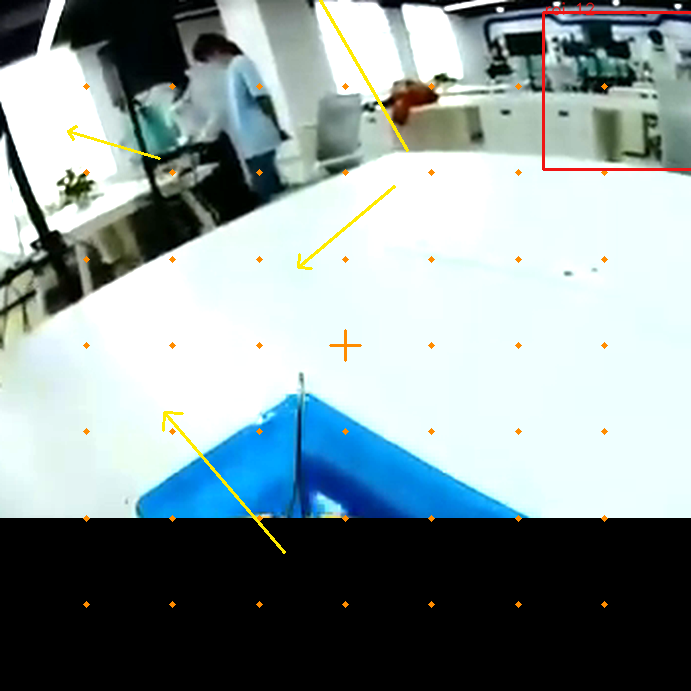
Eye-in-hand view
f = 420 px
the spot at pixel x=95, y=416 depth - 32.7 cm
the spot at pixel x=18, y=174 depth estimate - 68.0 cm
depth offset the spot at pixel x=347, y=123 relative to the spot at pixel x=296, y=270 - 158.3 cm
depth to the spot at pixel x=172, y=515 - 17.3 cm
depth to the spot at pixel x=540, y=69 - 426.5 cm
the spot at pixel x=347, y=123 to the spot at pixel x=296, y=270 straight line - 174.7 cm
